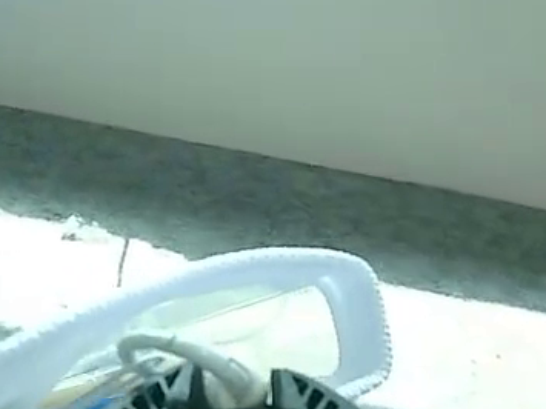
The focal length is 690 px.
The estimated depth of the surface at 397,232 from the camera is 18.0 inches.
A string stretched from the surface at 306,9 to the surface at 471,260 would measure 7.5 inches.
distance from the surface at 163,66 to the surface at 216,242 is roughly 5.4 inches
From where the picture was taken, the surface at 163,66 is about 19.1 inches away.
